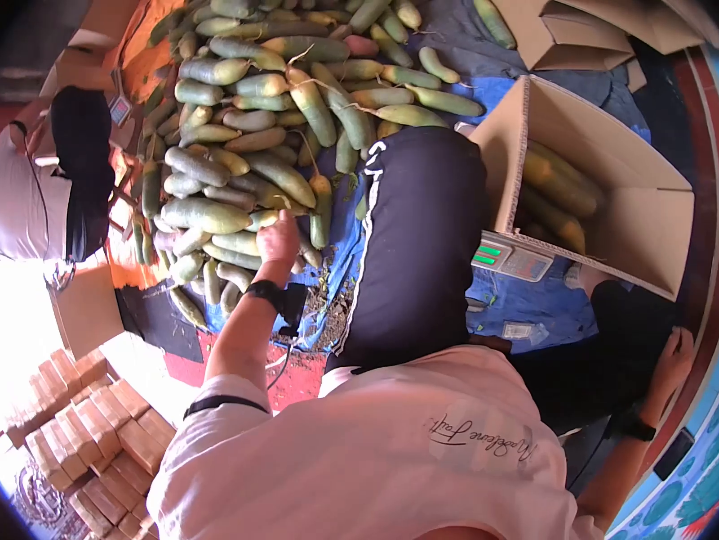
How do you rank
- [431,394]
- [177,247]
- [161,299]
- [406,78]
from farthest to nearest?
[161,299], [177,247], [406,78], [431,394]

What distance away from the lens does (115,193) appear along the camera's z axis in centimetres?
69.5

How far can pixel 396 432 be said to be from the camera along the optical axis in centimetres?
20.2

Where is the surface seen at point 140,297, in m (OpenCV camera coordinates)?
(-0.927, 0.118, 0.894)

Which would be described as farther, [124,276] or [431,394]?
[124,276]

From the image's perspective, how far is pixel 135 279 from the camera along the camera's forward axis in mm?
866

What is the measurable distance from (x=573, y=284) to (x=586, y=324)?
0.691 feet

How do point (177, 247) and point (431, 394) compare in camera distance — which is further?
point (177, 247)

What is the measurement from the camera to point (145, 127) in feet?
2.120

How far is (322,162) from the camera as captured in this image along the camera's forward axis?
0.662 m

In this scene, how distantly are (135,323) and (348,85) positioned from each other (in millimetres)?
1254

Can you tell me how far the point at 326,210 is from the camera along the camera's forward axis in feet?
2.194

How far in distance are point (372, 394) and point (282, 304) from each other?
263mm

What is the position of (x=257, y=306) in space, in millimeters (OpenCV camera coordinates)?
(-156, 55, 404)

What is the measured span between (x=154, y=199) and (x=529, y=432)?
0.933 m

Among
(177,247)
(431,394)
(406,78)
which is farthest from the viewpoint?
(177,247)

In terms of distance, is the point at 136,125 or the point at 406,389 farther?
the point at 136,125

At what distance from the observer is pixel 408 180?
0.234m

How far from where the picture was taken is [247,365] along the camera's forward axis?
0.318 meters

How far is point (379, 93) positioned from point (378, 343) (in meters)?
0.536

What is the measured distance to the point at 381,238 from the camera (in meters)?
0.269

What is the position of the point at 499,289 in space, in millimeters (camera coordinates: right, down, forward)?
(377, 54, 680)

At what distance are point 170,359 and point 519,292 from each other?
1.335 m
